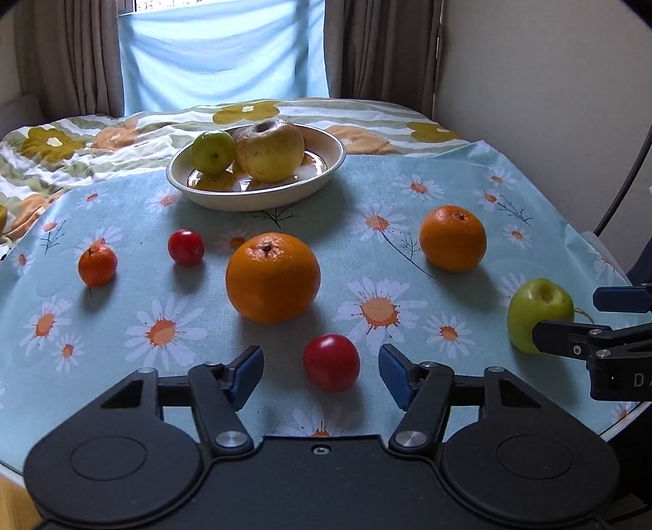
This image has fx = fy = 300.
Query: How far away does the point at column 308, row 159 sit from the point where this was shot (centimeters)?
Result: 35.0 cm
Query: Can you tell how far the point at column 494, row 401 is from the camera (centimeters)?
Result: 7.3 cm
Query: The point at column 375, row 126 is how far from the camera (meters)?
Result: 0.960 m
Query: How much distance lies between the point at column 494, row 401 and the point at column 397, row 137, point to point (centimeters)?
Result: 99.7 cm
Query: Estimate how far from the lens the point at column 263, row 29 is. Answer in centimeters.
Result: 110.8 cm
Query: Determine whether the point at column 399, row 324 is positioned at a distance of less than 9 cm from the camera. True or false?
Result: false
